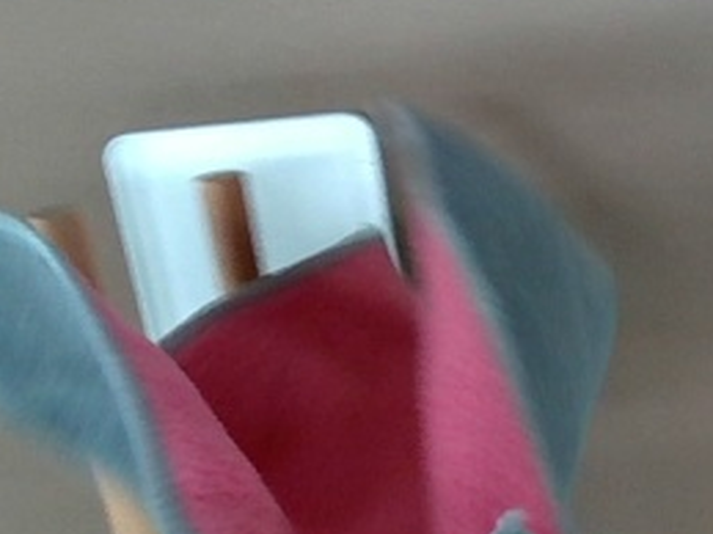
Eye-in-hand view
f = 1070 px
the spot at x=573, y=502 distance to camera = 46 cm
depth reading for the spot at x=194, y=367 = 26 cm
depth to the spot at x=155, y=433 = 20 cm
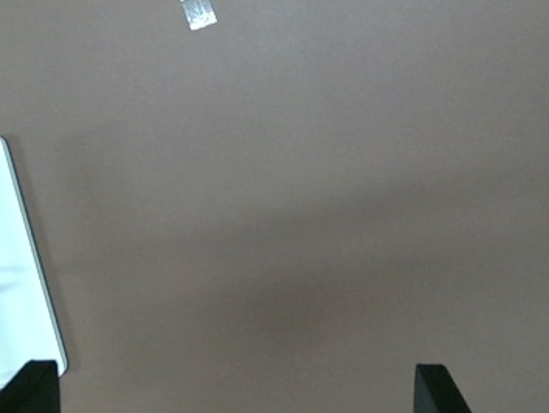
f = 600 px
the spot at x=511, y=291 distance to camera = 56 cm
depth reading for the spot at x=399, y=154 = 54 cm
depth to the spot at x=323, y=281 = 57 cm
